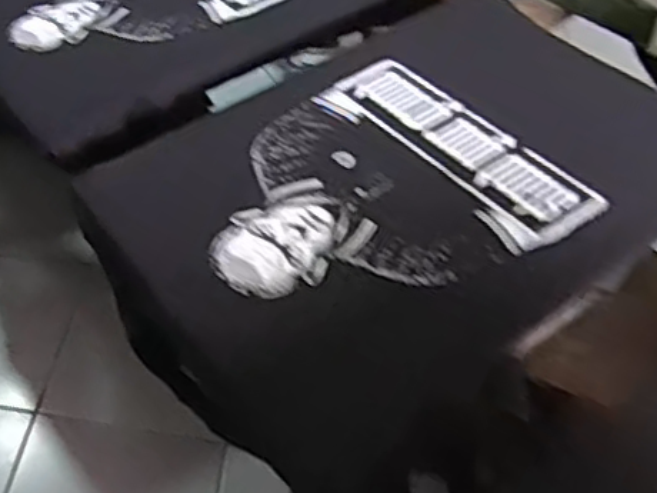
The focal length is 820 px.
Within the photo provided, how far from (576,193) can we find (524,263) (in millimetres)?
106

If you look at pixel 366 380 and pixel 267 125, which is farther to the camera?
pixel 267 125

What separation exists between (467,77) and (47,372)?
121.2cm

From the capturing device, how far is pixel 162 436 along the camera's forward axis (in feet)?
5.421

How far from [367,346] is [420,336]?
48 millimetres

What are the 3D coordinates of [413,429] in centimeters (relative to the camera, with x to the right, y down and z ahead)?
(6.6, 15.2, 74.1)

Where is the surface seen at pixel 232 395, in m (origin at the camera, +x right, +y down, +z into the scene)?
(-0.093, 0.138, 0.784)

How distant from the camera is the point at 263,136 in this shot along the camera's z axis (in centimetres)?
89.4

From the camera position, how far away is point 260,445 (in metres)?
0.757

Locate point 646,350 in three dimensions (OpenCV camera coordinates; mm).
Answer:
(251, 80, 743)

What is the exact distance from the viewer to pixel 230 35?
3.578ft

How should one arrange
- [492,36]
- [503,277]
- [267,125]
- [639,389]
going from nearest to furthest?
[639,389] → [503,277] → [267,125] → [492,36]

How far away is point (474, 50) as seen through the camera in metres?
1.026

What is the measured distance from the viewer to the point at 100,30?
102.3 centimetres

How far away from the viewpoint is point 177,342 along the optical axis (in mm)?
816

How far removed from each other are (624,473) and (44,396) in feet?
4.345

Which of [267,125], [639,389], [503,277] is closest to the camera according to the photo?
[639,389]

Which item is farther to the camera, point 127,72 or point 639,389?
point 127,72

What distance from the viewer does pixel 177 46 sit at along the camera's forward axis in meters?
1.018

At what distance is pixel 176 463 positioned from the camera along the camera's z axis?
5.333ft

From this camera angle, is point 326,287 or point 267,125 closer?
point 326,287

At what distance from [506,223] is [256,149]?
26.1 centimetres

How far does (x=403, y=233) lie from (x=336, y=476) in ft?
0.766
